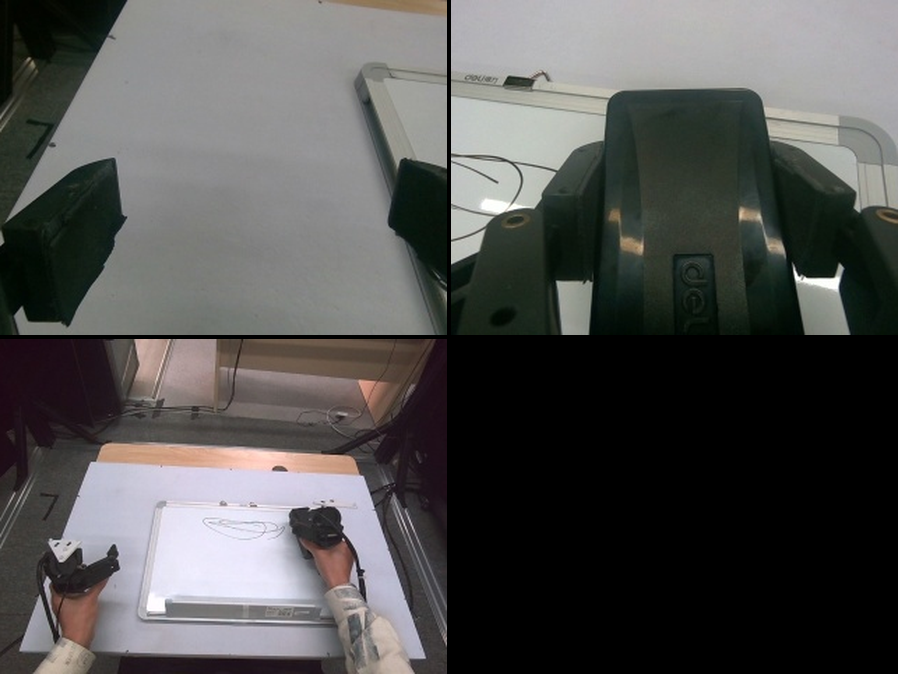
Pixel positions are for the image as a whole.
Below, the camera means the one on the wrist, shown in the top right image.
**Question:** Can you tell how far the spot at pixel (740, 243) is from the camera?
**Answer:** Roughly 7.4 cm

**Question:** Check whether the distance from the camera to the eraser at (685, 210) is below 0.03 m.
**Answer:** No

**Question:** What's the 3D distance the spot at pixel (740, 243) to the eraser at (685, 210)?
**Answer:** Roughly 1.6 cm

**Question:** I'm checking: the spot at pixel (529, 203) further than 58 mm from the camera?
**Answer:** Yes

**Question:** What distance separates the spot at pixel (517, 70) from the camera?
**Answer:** Roughly 19.8 cm

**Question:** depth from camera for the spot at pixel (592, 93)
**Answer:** Roughly 17.0 cm

